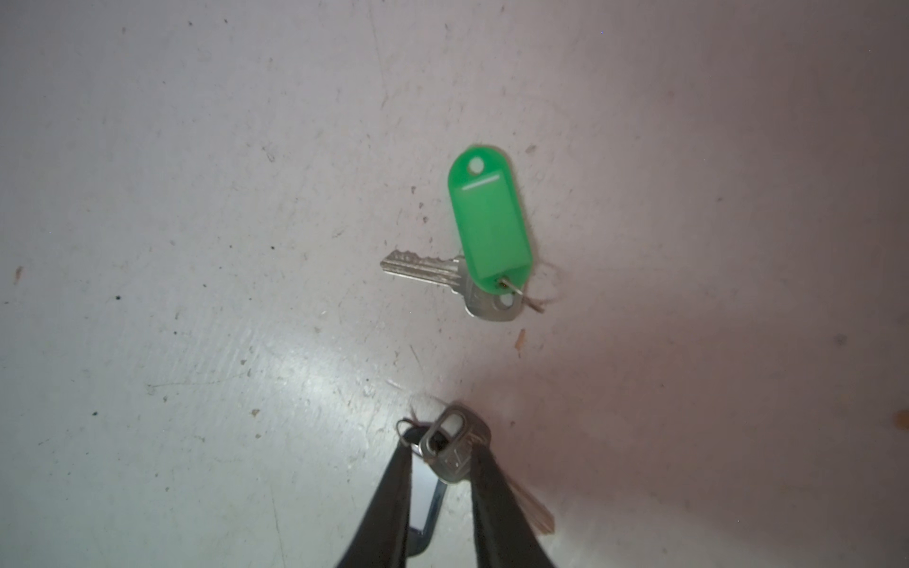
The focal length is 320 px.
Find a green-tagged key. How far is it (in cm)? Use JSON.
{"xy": [481, 184], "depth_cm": 11.3}
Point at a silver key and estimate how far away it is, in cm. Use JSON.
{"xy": [446, 273], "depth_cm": 12.1}
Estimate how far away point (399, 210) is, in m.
0.124
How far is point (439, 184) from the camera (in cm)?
12.1
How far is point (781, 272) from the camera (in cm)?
10.1
